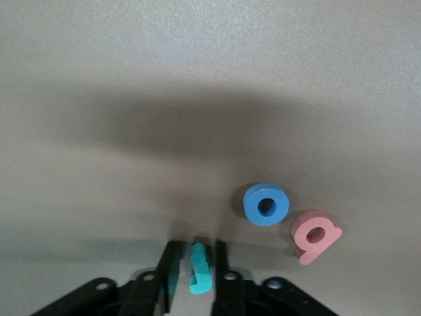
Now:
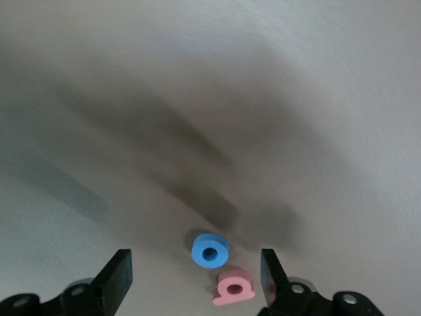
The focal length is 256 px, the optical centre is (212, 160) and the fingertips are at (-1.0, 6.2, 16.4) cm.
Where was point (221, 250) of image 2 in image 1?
[277, 196]
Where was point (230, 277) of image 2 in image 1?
[303, 224]
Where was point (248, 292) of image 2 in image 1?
[333, 231]
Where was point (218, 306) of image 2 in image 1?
[308, 265]
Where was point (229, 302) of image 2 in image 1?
[318, 253]
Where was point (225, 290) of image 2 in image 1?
[306, 242]
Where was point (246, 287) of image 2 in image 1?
[327, 226]
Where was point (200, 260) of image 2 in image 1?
[260, 219]
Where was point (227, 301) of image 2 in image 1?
[315, 253]
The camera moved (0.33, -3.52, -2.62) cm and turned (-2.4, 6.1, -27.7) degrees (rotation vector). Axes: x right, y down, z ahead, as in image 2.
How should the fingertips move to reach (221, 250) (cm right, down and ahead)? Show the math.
Same point in image 1: (277, 196)
Lens distortion: small
Without the rotation = (277, 196) rotated by (2.4, -6.1, 27.7) degrees = (228, 204)
Disparity in y = 204 - 250 = -46 px
Pixels from centre = 204 - 160 = 44 px
Depth = (focal length · move down - pixels from centre · move ahead) / disparity = (256 · (-3.52) - 44 · (-2.62)) / (-46) = (-901.12 - (-115.28)) / (-46) = -785.84 / (-46) = 17.1 cm
Right of the camera = (x - centre x) · depth / focal length = (221 - 212) · 17.1 / 256 = 0.6 cm
Down from the camera = (y - centre y) · depth / focal length = (250 - 160) · 17.1 / 256 = 6.0 cm
Offset = (right, down, depth) - fingertips = (0.6, 6.0, 17.1) - (-1.0, 6.2, 16.4) = (1.6, -0.2, 0.7) cm
Would closing now pinch that exact spot? maybe
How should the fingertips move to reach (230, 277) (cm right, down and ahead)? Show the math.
Same point in image 1: (303, 224)
Lens distortion: small
Without the rotation = (303, 224) rotated by (2.4, -6.1, 27.7) degrees = (238, 239)
Disparity in y = 239 - 277 = -38 px
Pixels from centre = 239 - 160 = 79 px
Depth = (focal length · move down - pixels from centre · move ahead) / disparity = (256 · (-3.52) - 79 · (-2.62)) / (-38) = (-901.12 - (-206.98)) / (-38) = -694.14 / (-38) = 18.3 cm
Right of the camera = (x - centre x) · depth / focal length = (230 - 212) · 18.3 / 256 = 1.3 cm
Down from the camera = (y - centre y) · depth / focal length = (277 - 160) · 18.3 / 256 = 8.4 cm
Offset = (right, down, depth) - fingertips = (1.3, 8.4, 18.3) - (-1.0, 6.2, 16.4) = (2.3, 2.2, 1.9) cm
Would closing now pinch that exact spot? no
